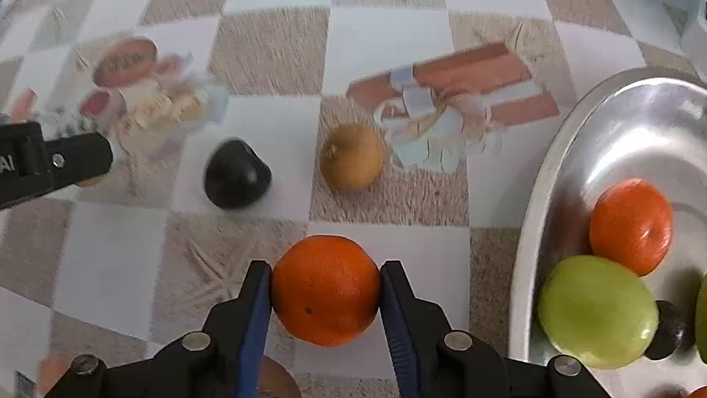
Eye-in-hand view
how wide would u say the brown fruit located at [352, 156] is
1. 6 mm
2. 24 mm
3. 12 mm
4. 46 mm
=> 2
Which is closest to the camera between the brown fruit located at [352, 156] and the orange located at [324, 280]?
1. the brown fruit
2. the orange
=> 2
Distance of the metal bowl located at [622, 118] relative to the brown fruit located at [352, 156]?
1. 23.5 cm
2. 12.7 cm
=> 2
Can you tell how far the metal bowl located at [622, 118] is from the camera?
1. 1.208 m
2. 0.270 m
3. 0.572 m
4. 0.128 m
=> 4
